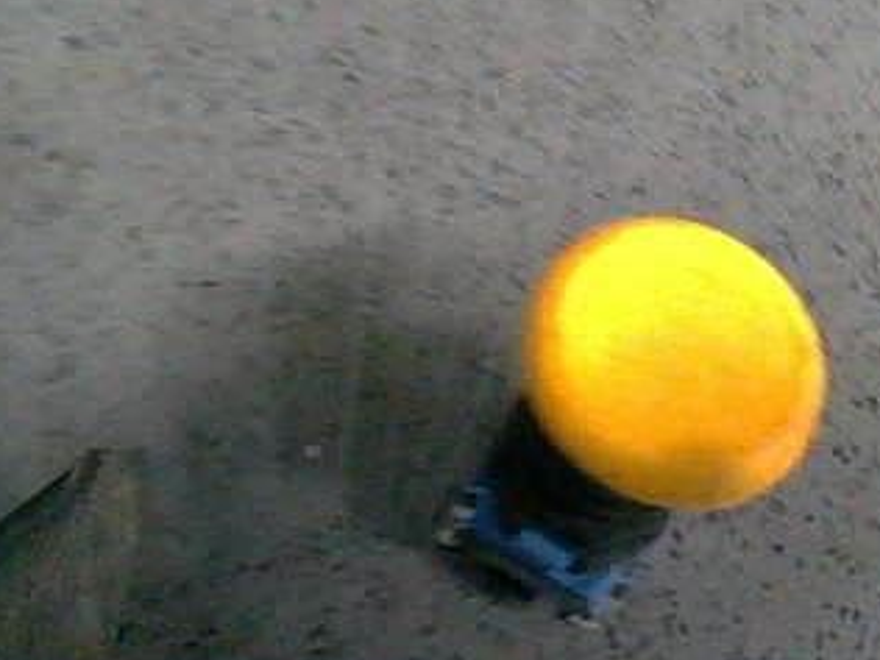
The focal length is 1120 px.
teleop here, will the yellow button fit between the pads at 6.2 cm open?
yes

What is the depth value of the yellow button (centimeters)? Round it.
13 cm

